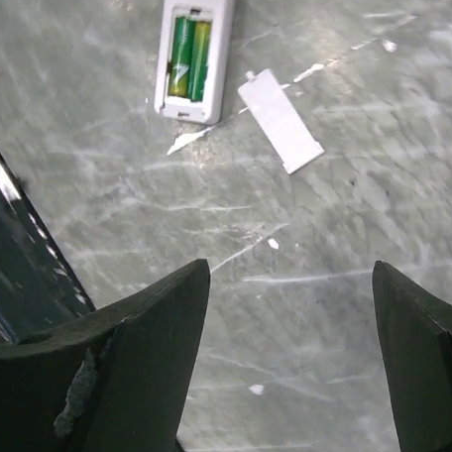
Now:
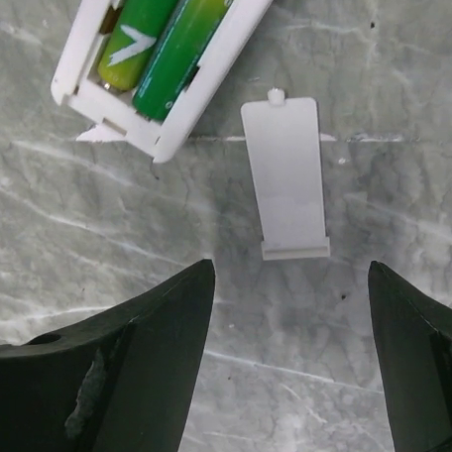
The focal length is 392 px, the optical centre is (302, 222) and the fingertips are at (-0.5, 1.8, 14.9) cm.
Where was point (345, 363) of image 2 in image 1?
[390, 244]
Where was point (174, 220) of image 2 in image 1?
[232, 176]
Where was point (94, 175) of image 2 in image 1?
[184, 169]
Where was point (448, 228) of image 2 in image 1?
[381, 101]
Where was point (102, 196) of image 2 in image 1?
[191, 180]
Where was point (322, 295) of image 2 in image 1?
[339, 188]
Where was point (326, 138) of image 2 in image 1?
[284, 86]
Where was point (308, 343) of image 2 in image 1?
[354, 237]
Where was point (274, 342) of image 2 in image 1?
[331, 248]
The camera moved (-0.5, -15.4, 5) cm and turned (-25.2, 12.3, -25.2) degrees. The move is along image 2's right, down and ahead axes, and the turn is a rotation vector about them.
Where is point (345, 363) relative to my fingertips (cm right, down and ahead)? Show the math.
In image 1: (390, 244)
Lens distortion: small
Corrected for the turn = (390, 244) rotated by (25.2, -12.3, 25.2) degrees = (329, 90)
Disparity in y = 90 − 363 = -273 px
Pixels from centre = 90 − 222 = -132 px
Depth = (focal length × move down − pixels from centre × move ahead) ÷ disparity = (392 × (-15.4) − (-132) × 5) ÷ (-273) = (-6036.8 − (-660)) ÷ (-273) = -5376.8 ÷ (-273) = 19.7 cm
Right of the camera = (x − centre x) × depth ÷ focal length = (345 − 302) × 19.7 ÷ 392 = 2.2 cm
Down from the camera = (y − centre y) × depth ÷ focal length = (363 − 222) × 19.7 ÷ 392 = 7.1 cm
From the fingertips = (right, down, depth) − fingertips = (2.2, 7.1, 19.7) − (-0.5, 1.8, 14.9) = (2.7, 5.3, 4.8) cm
Between the fingers? no
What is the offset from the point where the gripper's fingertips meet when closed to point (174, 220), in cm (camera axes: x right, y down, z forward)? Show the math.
In image 1: (232, 176)
Lens distortion: small
Corrected for the turn = (232, 176) rotated by (25.2, -12.3, 25.2) degrees = (197, -83)
Disparity in y = -83 − 220 = -303 px
Pixels from centre = -83 − 222 = -305 px
Depth = (focal length × move down − pixels from centre × move ahead) ÷ disparity = (392 × (-15.4) − (-305) × 5) ÷ (-303) = (-6036.8 − (-1525)) ÷ (-303) = -4511.8 ÷ (-303) = 14.9 cm
Right of the camera = (x − centre x) × depth ÷ focal length = (174 − 302) × 14.9 ÷ 392 = -4.9 cm
Down from the camera = (y − centre y) × depth ÷ focal length = (220 − 222) × 14.9 ÷ 392 = -0.1 cm
From the fingertips = (right, down, depth) − fingertips = (-4.9, -0.1, 14.9) − (-0.5, 1.8, 14.9) = (-4.4, -1.9, 0.0) cm
Between the fingers? maybe
